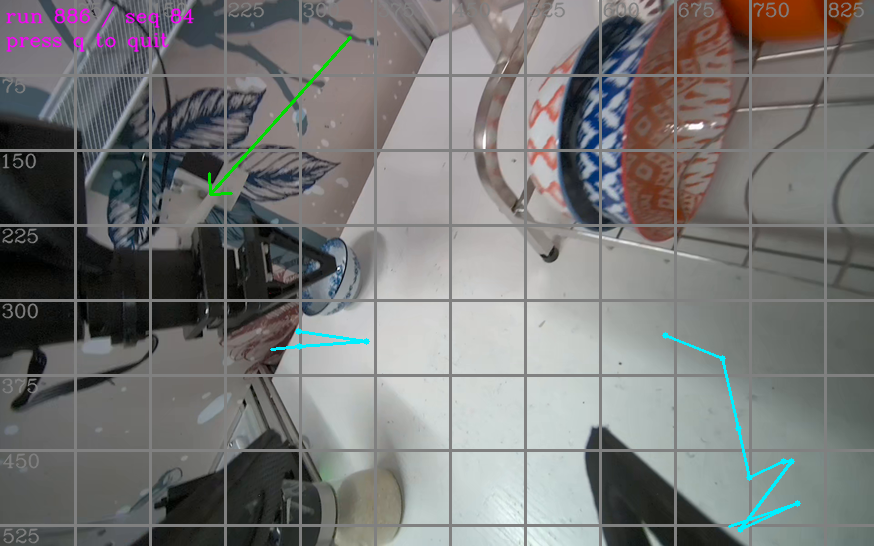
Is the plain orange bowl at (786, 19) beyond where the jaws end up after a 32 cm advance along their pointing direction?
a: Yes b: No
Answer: b
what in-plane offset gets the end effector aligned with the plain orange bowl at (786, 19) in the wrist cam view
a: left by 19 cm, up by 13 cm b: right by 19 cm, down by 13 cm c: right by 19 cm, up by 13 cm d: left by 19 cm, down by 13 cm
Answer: c
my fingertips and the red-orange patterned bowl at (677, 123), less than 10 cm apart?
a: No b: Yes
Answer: a
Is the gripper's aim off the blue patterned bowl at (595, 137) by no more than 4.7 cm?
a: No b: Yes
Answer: a
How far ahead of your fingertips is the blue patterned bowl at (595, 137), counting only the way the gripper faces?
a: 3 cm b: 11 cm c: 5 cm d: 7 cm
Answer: b
